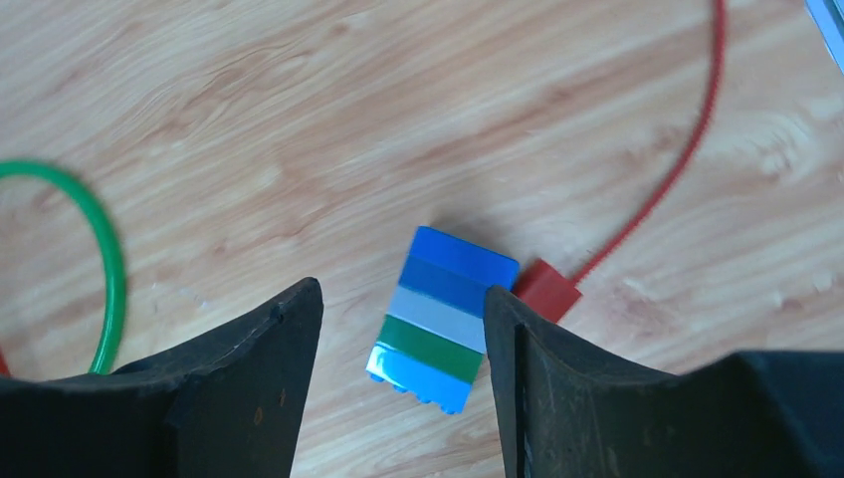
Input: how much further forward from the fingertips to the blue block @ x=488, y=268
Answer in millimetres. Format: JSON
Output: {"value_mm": 64}
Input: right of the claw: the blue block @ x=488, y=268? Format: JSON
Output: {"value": true}
